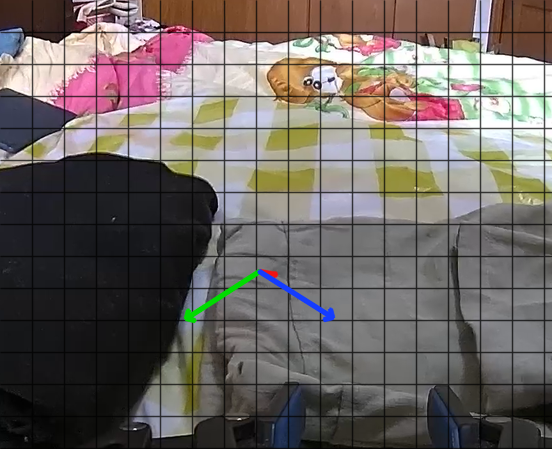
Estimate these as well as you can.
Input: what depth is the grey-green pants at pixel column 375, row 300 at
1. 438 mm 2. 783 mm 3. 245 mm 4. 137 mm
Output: 3
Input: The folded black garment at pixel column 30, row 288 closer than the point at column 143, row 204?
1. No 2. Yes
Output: 2
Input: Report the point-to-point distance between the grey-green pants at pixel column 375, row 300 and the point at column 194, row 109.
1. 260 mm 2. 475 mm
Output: 2
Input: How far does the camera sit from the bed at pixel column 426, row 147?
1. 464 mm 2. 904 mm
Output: 1
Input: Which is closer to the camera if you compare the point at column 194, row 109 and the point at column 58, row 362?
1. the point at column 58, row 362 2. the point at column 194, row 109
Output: 1
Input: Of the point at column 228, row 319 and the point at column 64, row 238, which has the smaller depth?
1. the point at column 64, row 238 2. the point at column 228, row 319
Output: 2
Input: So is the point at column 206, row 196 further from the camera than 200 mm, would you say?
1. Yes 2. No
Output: 1
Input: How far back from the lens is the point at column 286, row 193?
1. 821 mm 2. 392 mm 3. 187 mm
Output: 2
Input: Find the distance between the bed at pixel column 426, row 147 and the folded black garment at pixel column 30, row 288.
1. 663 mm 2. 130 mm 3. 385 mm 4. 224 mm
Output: 3
